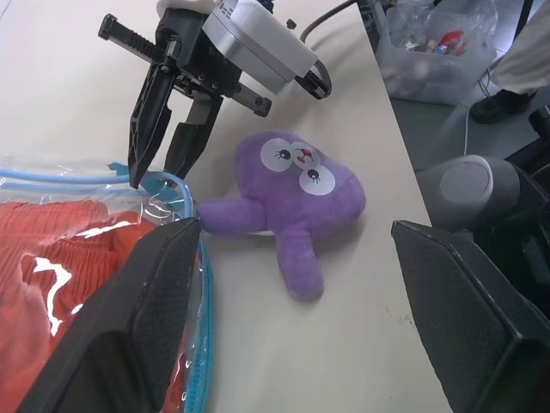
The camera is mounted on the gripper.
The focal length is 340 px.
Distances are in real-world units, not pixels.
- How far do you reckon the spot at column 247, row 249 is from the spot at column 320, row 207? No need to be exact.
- 6 centimeters.
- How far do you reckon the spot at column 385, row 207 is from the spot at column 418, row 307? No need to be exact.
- 17 centimeters.
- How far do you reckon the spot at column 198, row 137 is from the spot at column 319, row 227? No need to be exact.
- 10 centimeters.
